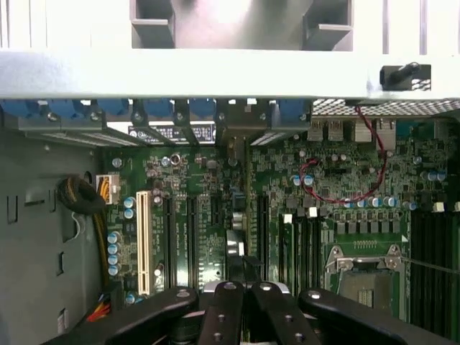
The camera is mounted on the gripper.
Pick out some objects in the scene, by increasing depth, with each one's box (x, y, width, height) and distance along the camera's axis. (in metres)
white expansion slot: [136, 191, 19, 104]; 0.233 m
blue capacitor: [107, 244, 12, 11]; 0.236 m
blue capacitor: [108, 254, 11, 11]; 0.237 m
blue capacitor: [107, 231, 13, 13]; 0.237 m
blue capacitor: [108, 265, 11, 12]; 0.237 m
blue capacitor: [124, 208, 10, 11]; 0.238 m
blue capacitor: [124, 197, 11, 11]; 0.238 m
blue capacitor: [125, 293, 11, 12]; 0.241 m
black memory slot: [163, 198, 14, 91]; 0.243 m
blue capacitor: [292, 175, 8, 11]; 0.247 m
blue capacitor: [303, 175, 10, 11]; 0.247 m
black memory slot: [187, 196, 12, 94]; 0.247 m
black memory slot: [257, 196, 13, 84]; 0.247 m
black memory slot: [309, 218, 13, 70]; 0.250 m
black memory slot: [299, 218, 11, 72]; 0.251 m
black memory slot: [277, 214, 10, 69]; 0.252 m
blue capacitor: [436, 171, 11, 11]; 0.255 m
green motherboard: [104, 121, 356, 217]; 0.259 m

